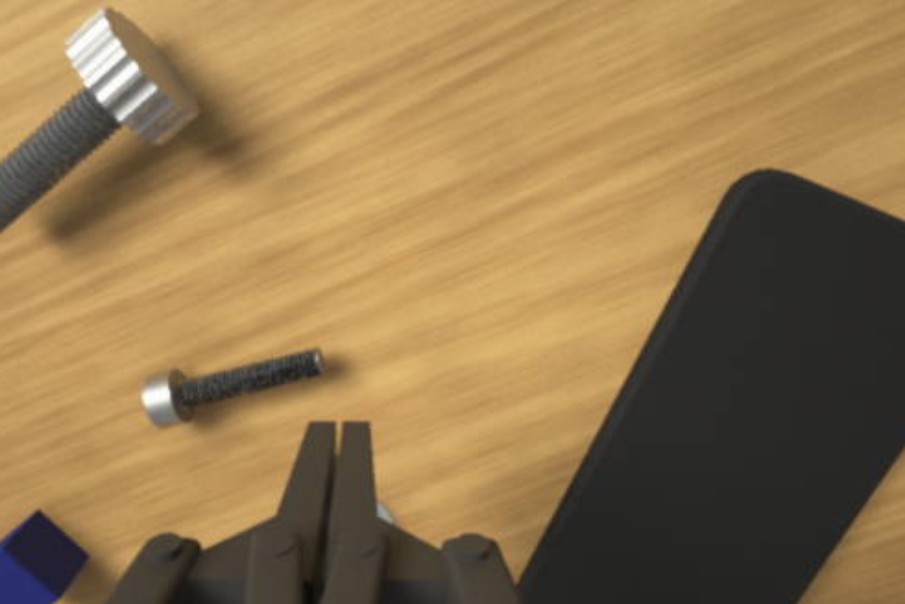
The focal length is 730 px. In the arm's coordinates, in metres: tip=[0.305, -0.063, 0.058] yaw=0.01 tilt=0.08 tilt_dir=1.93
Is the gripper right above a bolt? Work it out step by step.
Bolt: pixel (181, 394)
Where the gripper would land: (363, 358)
Offset right in the image: about -0.047 m
Offset up in the image: about -0.007 m
Image right, in the arm's axes = (cos(yaw), sin(yaw)) = (cos(0.01), sin(0.01)) = (1.000, 0.010)
Image up, in the arm's axes = (-sin(yaw), cos(yaw)) = (-0.010, 1.000)
Move = offset right * image right + offset up * image up = -0.047 * (1.000, 0.010) + (-0.007) * (-0.010, 1.000) = (-0.047, -0.007) m
Target = tip + move = (0.305, -0.063) + (-0.047, -0.007) = (0.258, -0.070) m
Distance to move = sqrt((-0.047)^2 + (-0.007)^2) = 0.048 m
Lined up (within 0.02 m)? 0.048 >= 0.02, so no
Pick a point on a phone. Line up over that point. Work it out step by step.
Phone: pixel (747, 440)
Where the gripper would land: (363, 358)
Offset right in the image: about 0.103 m
Offset up in the image: about -0.018 m
Image right, in the arm's axes = (cos(yaw), sin(yaw)) = (cos(0.01), sin(0.01)) = (1.000, 0.010)
Image up, in the arm's axes = (-sin(yaw), cos(yaw)) = (-0.010, 1.000)
Move = offset right * image right + offset up * image up = 0.103 * (1.000, 0.010) + (-0.018) * (-0.010, 1.000) = (0.103, -0.017) m
Target = tip + move = (0.305, -0.063) + (0.103, -0.017) = (0.408, -0.080) m
Distance to move = sqrt(0.103^2 + (-0.017)^2) = 0.104 m
Lined up before moving (within 0.02 m)? 0.104 >= 0.02, so no
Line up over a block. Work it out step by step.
Block: pixel (23, 573)
Where the gripper would land: (363, 358)
Offset right in the image: about -0.092 m
Offset up in the image: about -0.056 m
Image right, in the arm's axes = (cos(yaw), sin(yaw)) = (cos(0.01), sin(0.01)) = (1.000, 0.010)
Image up, in the arm's axes = (-sin(yaw), cos(yaw)) = (-0.010, 1.000)
Move = offset right * image right + offset up * image up = -0.092 * (1.000, 0.010) + (-0.056) * (-0.010, 1.000) = (-0.091, -0.057) m
Target = tip + move = (0.305, -0.063) + (-0.091, -0.057) = (0.214, -0.120) m
Distance to move = sqrt((-0.091)^2 + (-0.057)^2) = 0.107 m
Lined up before moving (within 0.02 m)? 0.107 >= 0.02, so no
